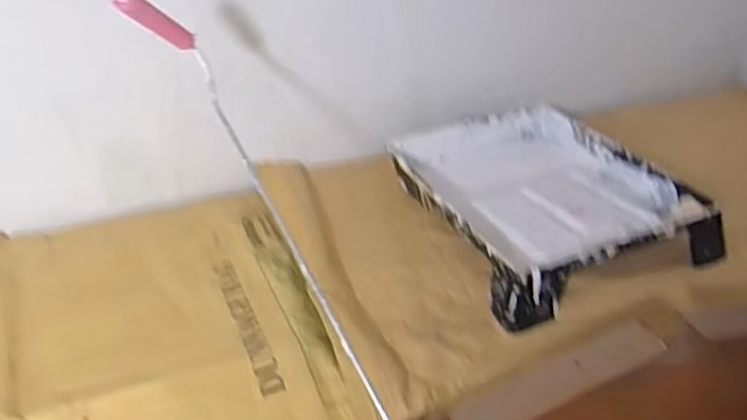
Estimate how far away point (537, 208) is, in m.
0.86
